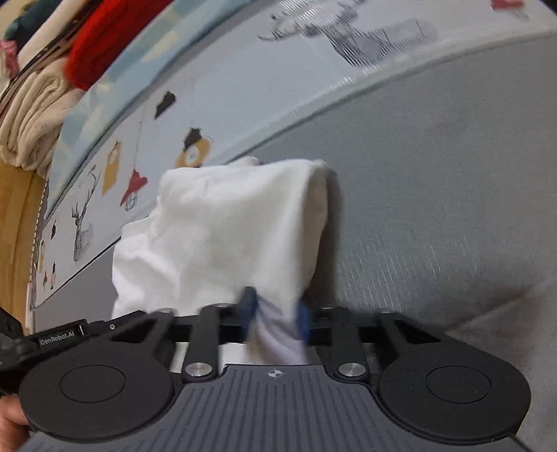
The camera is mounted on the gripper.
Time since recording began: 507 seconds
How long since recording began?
507 seconds
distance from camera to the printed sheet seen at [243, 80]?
about 0.29 metres
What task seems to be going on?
The gripper seems to be handling a crumpled white cloth.
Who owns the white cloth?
The photo can't tell us who owns it.
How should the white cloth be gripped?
Gently, by a raised fold
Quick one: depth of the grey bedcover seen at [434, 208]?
about 0.15 metres
